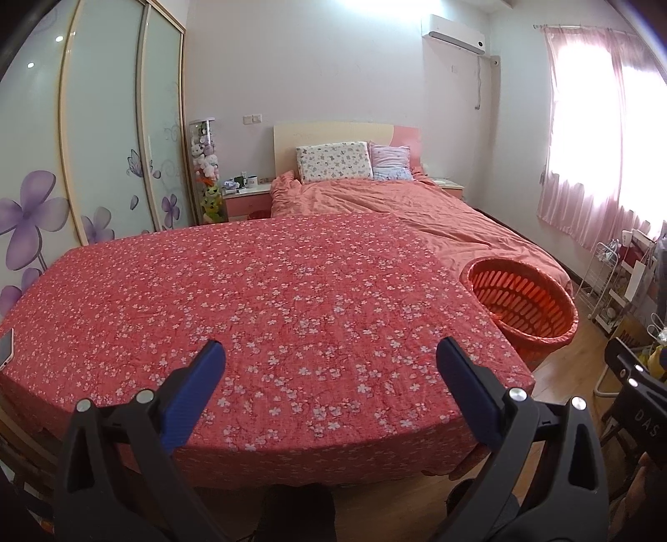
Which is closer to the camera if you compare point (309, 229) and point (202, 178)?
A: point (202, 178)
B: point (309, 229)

B: point (309, 229)

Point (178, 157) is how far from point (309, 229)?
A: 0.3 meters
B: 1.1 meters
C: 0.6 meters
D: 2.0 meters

D: 2.0 meters

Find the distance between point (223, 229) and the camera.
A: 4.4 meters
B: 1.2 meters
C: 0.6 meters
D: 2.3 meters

C: 0.6 meters

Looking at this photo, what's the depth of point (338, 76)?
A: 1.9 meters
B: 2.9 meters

A: 1.9 meters

